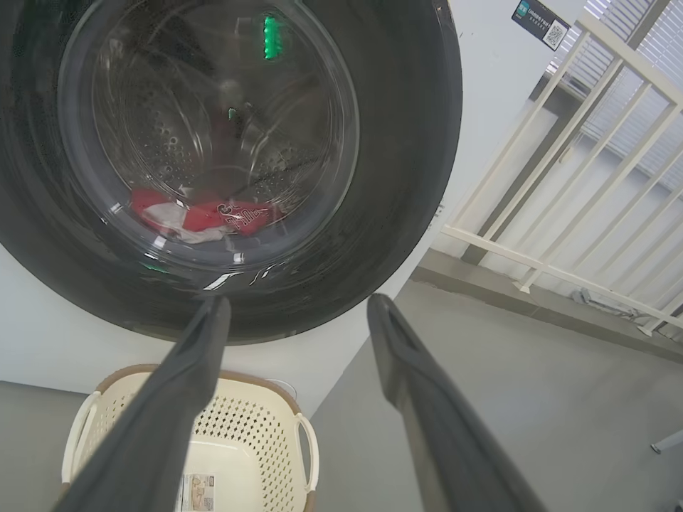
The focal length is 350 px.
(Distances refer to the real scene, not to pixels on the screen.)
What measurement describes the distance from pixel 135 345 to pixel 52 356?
4.57 inches

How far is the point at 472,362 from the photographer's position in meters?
1.07

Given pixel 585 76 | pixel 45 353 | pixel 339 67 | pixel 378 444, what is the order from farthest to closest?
pixel 585 76, pixel 378 444, pixel 45 353, pixel 339 67

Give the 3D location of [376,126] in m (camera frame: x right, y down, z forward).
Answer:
(0.034, -0.124, 0.333)

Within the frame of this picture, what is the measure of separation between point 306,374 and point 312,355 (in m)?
0.04

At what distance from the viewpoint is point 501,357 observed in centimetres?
116.7

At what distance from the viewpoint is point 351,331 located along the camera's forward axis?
51.5cm

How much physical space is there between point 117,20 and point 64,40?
4.8 cm

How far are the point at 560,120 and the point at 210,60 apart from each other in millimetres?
1256

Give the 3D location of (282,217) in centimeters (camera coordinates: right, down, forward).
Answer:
(-7.7, -5.0, 44.5)

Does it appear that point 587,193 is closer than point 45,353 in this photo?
No

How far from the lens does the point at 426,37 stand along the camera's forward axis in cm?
28.8

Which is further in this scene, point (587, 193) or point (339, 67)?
point (587, 193)

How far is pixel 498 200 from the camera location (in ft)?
4.52

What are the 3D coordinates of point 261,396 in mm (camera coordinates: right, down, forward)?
(-120, 213, 516)

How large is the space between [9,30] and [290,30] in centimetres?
23.0

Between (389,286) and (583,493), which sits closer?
(389,286)

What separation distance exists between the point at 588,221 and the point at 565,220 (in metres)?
0.08

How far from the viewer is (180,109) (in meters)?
0.37

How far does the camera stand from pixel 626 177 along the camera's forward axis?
132.5cm

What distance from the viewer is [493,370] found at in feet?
3.56

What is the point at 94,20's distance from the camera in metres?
0.25

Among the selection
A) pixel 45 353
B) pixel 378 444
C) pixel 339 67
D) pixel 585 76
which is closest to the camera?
pixel 339 67
